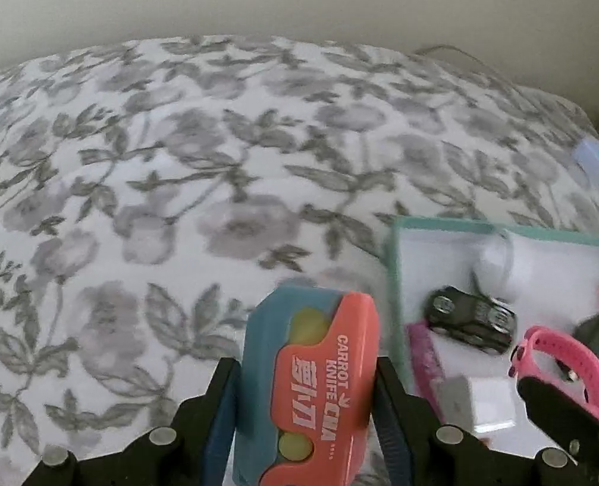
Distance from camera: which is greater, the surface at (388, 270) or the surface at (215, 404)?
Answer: The surface at (388, 270)
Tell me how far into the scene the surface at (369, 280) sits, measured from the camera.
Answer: Approximately 262 mm
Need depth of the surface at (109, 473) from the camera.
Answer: Approximately 63 mm
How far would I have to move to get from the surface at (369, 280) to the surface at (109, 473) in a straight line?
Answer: Approximately 221 mm
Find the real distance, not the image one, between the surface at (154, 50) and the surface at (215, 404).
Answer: Approximately 464 mm
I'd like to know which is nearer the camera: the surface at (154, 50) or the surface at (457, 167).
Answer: The surface at (457, 167)
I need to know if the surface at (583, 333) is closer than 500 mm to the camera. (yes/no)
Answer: Yes
